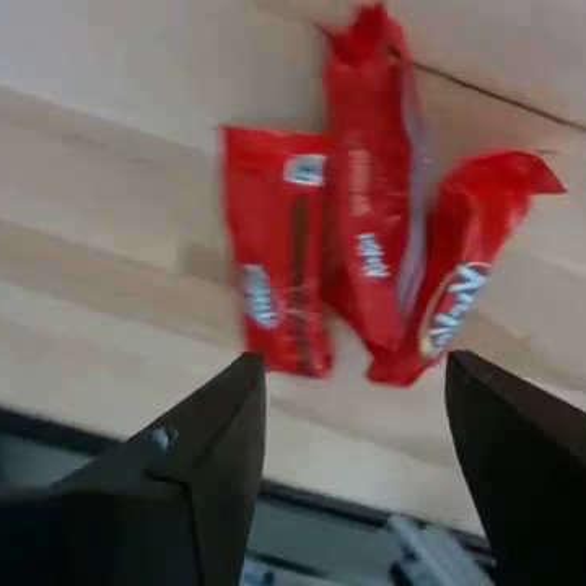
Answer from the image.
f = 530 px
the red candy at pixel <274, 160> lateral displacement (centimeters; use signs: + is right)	-2.2
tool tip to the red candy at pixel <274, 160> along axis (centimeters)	4.5
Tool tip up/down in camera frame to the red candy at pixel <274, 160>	up
